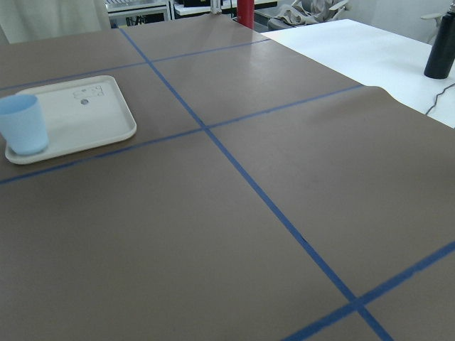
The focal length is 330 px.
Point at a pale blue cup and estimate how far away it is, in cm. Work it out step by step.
Position in the image: (23, 126)
Opposite edges: (14, 95), (28, 154)
Apparent size = sqrt((28 - 14)^2 + (154 - 95)^2) = 61 px
Actual size ≈ 10.3 cm
Distance from the camera = focal length * actual size / apparent size = 330 * 10.3 / 61 = 55.7 cm
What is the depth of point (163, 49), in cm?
100.3
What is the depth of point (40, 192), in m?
0.492
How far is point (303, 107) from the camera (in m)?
0.683
